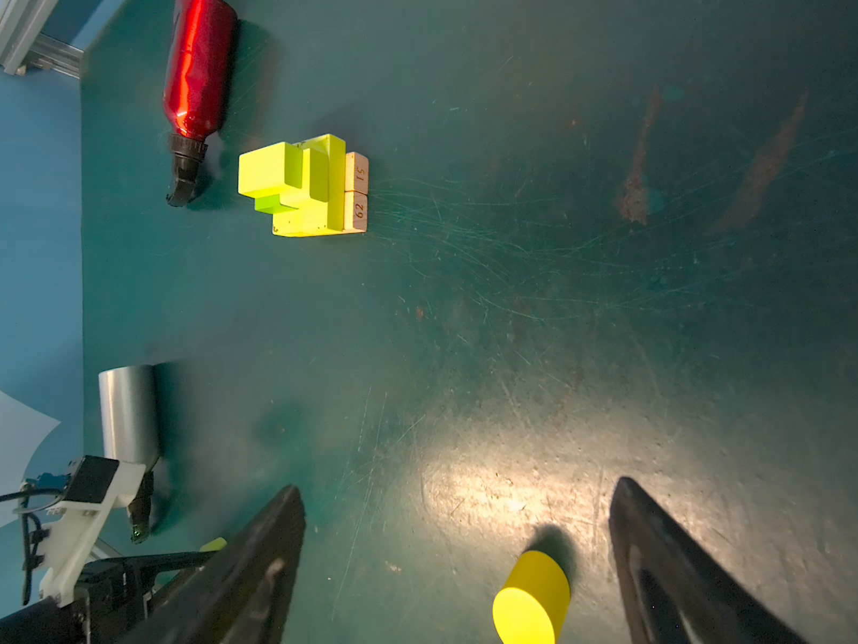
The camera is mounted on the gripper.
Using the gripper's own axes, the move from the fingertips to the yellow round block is 0.04 m to the right, 0.10 m down and 0.03 m forward.
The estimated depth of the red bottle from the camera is 0.34 m.
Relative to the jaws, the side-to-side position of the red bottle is 0.23 m to the left.
